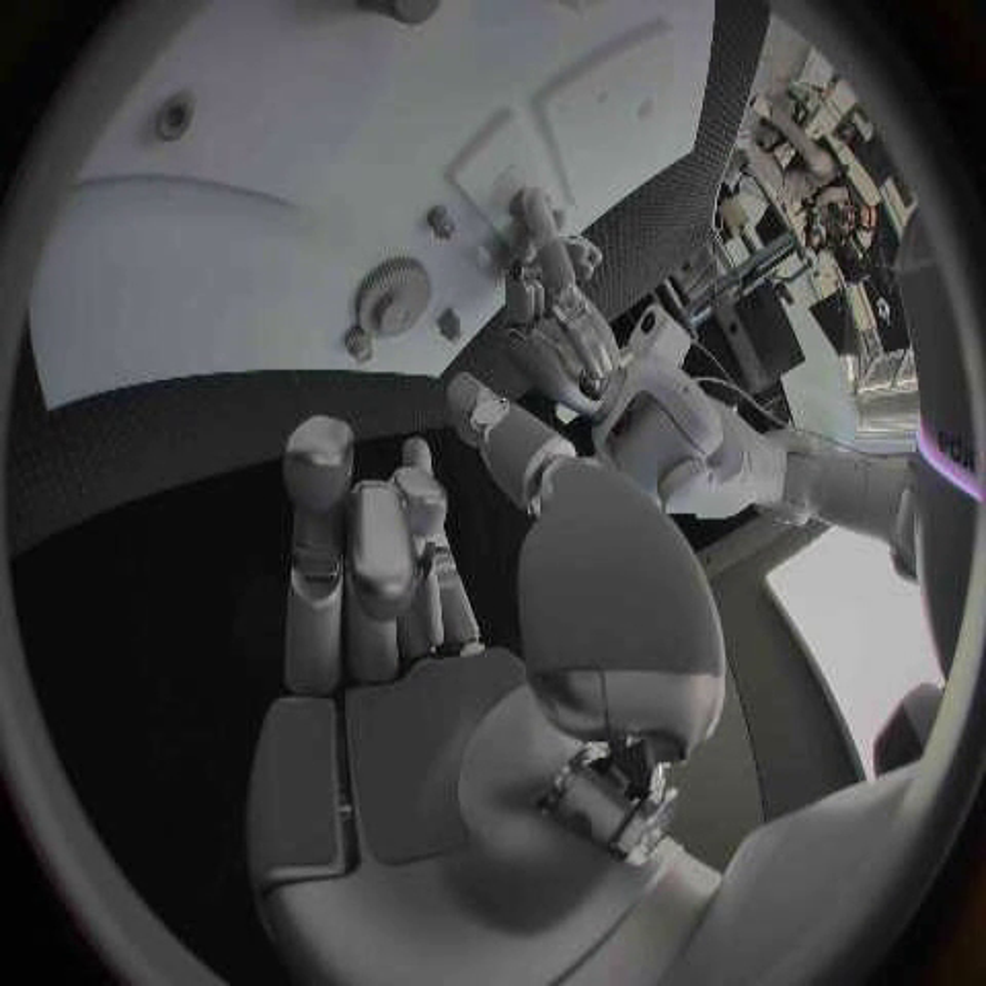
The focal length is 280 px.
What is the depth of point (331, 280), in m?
0.145
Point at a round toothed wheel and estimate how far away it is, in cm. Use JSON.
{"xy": [391, 296], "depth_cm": 17.1}
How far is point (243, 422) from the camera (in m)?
0.187
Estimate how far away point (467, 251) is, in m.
0.195
